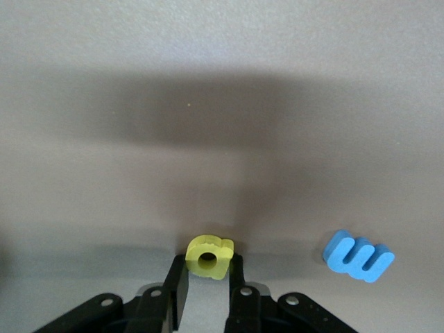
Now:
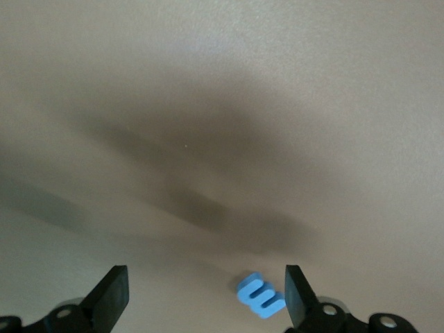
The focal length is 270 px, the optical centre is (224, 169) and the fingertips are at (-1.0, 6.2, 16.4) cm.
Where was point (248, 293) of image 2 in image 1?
[341, 259]
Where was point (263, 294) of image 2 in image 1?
[359, 254]
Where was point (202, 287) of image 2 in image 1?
[281, 269]
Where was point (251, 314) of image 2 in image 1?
[354, 282]
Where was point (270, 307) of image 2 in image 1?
[374, 267]
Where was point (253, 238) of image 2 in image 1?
[320, 188]
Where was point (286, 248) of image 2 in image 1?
[367, 186]
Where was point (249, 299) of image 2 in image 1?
[344, 265]
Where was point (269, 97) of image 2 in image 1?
out of view
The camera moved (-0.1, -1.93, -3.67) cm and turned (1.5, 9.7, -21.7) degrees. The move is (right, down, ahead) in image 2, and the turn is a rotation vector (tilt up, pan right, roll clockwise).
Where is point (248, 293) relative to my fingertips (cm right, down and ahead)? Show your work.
Same point in image 1: (341, 259)
Lens distortion: small
Corrected for the turn = (341, 259) rotated by (-1.5, -9.7, 21.7) degrees = (251, 290)
Shift in x = 251 - 248 = 3 px, too small to triangulate
Depth ≈ 19.5 cm
Right of the camera ≈ 1.8 cm
Down from the camera ≈ 9.1 cm
Offset = (right, down, depth) - fingertips = (1.8, 9.1, 19.5) - (-1.0, 6.2, 16.4) = (2.8, 2.9, 3.1) cm
Between the fingers? no
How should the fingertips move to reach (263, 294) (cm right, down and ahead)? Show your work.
Same point in image 1: (359, 254)
Lens distortion: small
Corrected for the turn = (359, 254) rotated by (-1.5, -9.7, 21.7) degrees = (269, 291)
Shift in x = 269 - 263 = 6 px, too small to triangulate
Depth ≈ 19.5 cm
Right of the camera = (x - centre x) × depth / focal length = (263 - 224) × 19.5 / 270 = 2.8 cm
Down from the camera = (y - centre y) × depth / focal length = (294 - 169) × 19.5 / 270 = 9.0 cm
Offset = (right, down, depth) - fingertips = (2.8, 9.0, 19.5) - (-1.0, 6.2, 16.4) = (3.8, 2.8, 3.1) cm
Between the fingers? no
